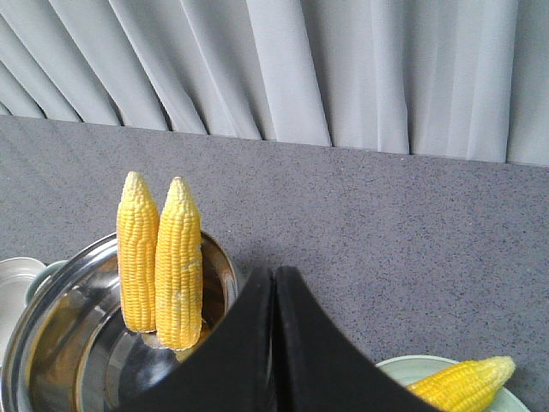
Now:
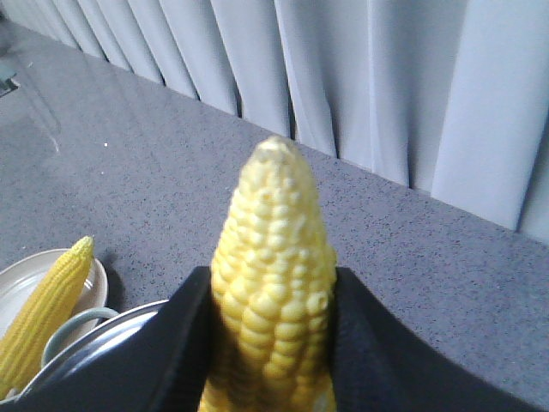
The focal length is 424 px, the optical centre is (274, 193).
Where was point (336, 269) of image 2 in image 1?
on the gripper
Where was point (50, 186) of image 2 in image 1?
out of view
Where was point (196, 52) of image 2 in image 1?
[69, 81]
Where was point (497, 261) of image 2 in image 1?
[323, 167]
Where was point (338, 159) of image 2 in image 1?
[209, 136]
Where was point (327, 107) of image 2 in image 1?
[188, 98]
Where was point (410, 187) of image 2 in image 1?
[263, 140]
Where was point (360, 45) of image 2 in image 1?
[195, 47]
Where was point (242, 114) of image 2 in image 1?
[123, 122]
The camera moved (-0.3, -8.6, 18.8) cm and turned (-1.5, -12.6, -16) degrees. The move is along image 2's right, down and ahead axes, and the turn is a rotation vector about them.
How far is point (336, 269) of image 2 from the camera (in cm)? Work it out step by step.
In image 1: it moves with the camera, so can't triangulate
Depth ≈ 11.5 cm
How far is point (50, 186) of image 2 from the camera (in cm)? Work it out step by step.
In image 1: out of view, so can't triangulate
Depth ≈ 71.8 cm
